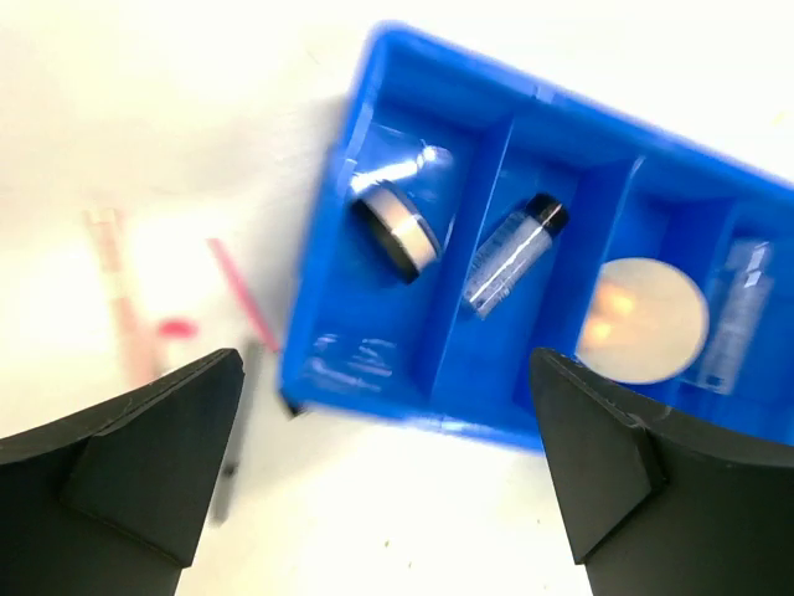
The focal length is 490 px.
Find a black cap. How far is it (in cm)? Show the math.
Position in the image: (547, 212)
Opposite edges: (534, 199), (562, 226)
Size in pixels = √((562 - 534)² + (226 - 199)²) = 39 px
True size ≈ 2.7 cm
Distance from the camera = focal length · true size / size in pixels = 490 · 2.7 / 39 = 33.9 cm
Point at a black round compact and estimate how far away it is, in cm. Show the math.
Position in the image: (395, 231)
Opposite edges: (368, 188), (425, 267)
Size in pixels = √((425 - 368)² + (267 - 188)²) = 97 px
True size ≈ 5.5 cm
Distance from the camera = focal length · true size / size in pixels = 490 · 5.5 / 97 = 27.8 cm
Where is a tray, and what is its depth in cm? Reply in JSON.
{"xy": [374, 374], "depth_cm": 32.4}
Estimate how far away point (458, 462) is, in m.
0.367
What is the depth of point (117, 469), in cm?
8.7
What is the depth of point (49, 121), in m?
0.285
